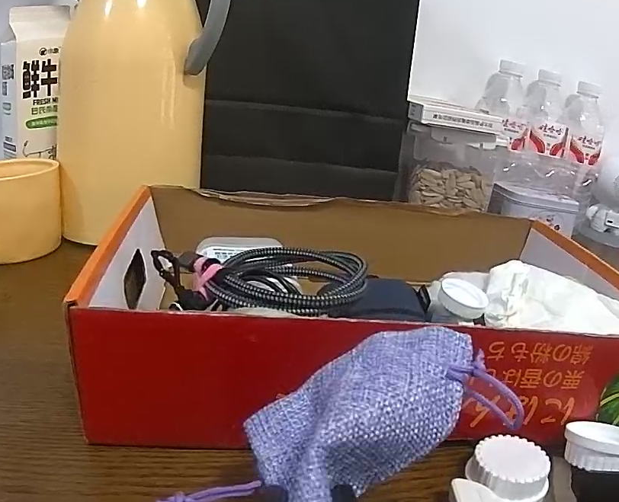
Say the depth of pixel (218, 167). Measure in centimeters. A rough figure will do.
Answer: 64 centimeters
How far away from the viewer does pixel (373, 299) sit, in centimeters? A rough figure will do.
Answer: 35 centimeters
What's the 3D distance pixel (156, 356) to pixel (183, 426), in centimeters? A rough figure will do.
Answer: 4 centimeters
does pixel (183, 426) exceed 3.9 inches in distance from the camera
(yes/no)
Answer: Yes
